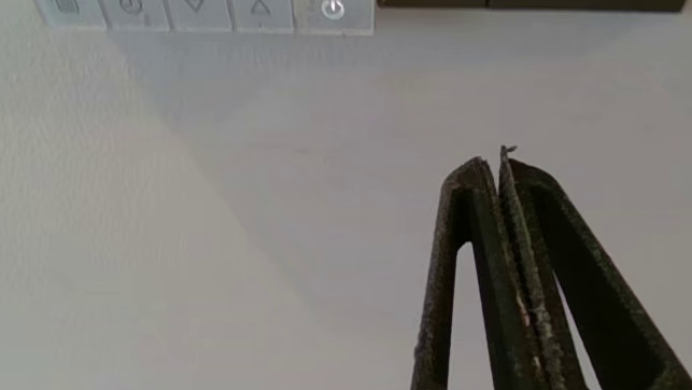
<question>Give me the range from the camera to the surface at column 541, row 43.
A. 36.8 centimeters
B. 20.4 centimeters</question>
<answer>B</answer>
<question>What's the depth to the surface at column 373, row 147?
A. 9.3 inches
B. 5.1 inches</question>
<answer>A</answer>
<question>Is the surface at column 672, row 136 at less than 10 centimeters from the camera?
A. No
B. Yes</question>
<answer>A</answer>
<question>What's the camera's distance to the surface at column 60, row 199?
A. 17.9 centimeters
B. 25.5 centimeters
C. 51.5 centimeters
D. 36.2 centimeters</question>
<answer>B</answer>
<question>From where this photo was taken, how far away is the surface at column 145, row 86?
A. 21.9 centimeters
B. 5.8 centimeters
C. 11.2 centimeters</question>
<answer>A</answer>
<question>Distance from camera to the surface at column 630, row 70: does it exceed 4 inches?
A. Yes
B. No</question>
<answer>A</answer>
